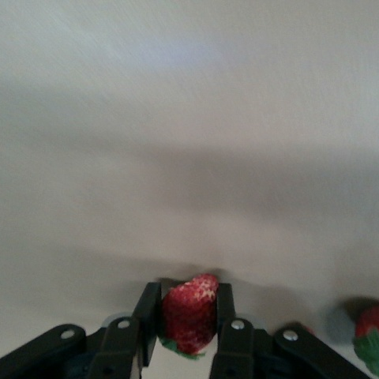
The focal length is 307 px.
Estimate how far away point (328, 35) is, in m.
0.128
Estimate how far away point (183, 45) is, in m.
0.131
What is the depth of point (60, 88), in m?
0.137
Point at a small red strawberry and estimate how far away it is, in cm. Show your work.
Location: (190, 323)
Edge pixels: (187, 353), (190, 280)
Size in the image = sqrt((190 - 187)^2 + (353 - 280)^2) = 73 px
Physical size ≈ 3.2 cm
Distance from the camera = focal length * physical size / size in the image = 307 * 3.2 / 73 = 13.5 cm
